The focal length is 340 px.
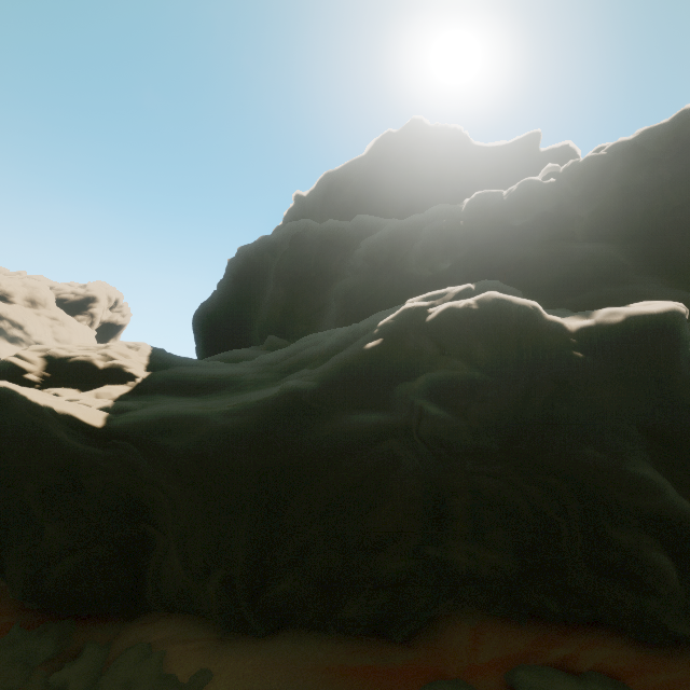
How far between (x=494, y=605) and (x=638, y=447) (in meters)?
5.27

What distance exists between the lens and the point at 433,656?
800cm

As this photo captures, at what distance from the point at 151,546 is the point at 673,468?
590 inches

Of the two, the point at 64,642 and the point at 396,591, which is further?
the point at 64,642

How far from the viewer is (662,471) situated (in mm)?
7746

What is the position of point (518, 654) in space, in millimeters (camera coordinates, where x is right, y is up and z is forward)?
(3954, -7082, 7883)

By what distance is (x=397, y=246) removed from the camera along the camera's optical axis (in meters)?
23.8

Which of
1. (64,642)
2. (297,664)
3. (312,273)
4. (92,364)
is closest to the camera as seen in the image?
(297,664)

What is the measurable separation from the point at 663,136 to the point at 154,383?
25820 mm

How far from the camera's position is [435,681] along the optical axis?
758 cm

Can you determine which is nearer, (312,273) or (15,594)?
(15,594)

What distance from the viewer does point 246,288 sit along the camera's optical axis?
103 ft

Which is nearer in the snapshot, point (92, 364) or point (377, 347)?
point (377, 347)

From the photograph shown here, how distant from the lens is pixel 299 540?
8750 mm

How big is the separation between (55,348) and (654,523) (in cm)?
2152

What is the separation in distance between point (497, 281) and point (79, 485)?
1603cm

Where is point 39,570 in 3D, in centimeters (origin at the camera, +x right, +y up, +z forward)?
(-985, -728, 1112)

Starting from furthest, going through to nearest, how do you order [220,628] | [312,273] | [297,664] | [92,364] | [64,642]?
[312,273] > [92,364] > [64,642] > [220,628] > [297,664]

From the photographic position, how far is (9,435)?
448 inches

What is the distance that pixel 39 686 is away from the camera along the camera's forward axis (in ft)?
31.1

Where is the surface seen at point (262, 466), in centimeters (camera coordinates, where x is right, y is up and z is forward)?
(-204, -300, 855)

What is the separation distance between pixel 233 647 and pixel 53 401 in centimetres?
821

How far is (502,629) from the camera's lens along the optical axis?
27.6 ft
